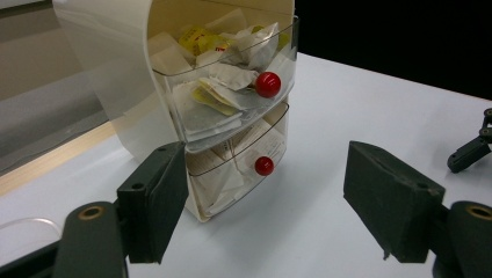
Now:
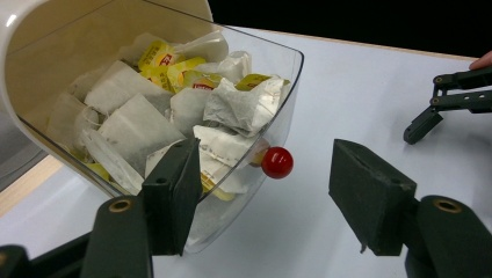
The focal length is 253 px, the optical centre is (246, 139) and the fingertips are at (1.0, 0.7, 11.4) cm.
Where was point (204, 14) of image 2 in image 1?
[285, 9]
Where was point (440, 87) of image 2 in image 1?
[489, 120]
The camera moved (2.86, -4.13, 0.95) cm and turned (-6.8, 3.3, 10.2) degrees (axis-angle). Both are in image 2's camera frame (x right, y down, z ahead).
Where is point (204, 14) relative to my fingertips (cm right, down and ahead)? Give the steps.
Match in image 1: (285, 9)
Lens distortion: small
Corrected for the turn = (285, 9) rotated by (6.8, -3.3, -10.2) degrees = (245, -35)
Parallax in y = -35 − 14 = -49 px
Pixels from centre = -35 − 139 = -174 px
Depth = (focal length × move down − pixels from centre × move ahead) ÷ parallax = (253 × (-4.13) − (-174) × 0.95) ÷ (-49) = (-1044.89 − (-165.3)) ÷ (-49) = -879.59 ÷ (-49) = 18.0 cm
Right of the camera = (x − centre x) × depth ÷ focal length = (204 − 246) × 18.0 ÷ 253 = -3.0 cm
Down from the camera = (y − centre y) × depth ÷ focal length = (14 − 139) × 18.0 ÷ 253 = -8.9 cm
From the fingertips = (right, down, depth) − fingertips = (-3.0, -8.9, 18.0) − (1.0, 0.7, 11.4) = (-4.0, -9.6, 6.6) cm
If I closed now, would that point be between the fingertips? no
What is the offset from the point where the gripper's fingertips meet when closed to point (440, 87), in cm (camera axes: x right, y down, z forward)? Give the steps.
Match in image 1: (489, 120)
Lens distortion: small
Corrected for the turn = (489, 120) rotated by (6.8, -3.3, -10.2) degrees = (459, 51)
Parallax in y = 51 − 87 = -36 px
Pixels from centre = 51 − 139 = -88 px
Depth = (focal length × move down − pixels from centre × move ahead) ÷ parallax = (253 × (-4.13) − (-88) × 0.95) ÷ (-36) = (-1044.89 − (-83.6)) ÷ (-36) = -961.29 ÷ (-36) = 26.7 cm
Right of the camera ≈ 20.8 cm
Down from the camera ≈ -5.5 cm
From the fingertips = (right, down, depth) − fingertips = (20.8, -5.5, 26.7) − (1.0, 0.7, 11.4) = (19.8, -6.2, 15.3) cm
If I closed now, would that point be between the fingertips? no
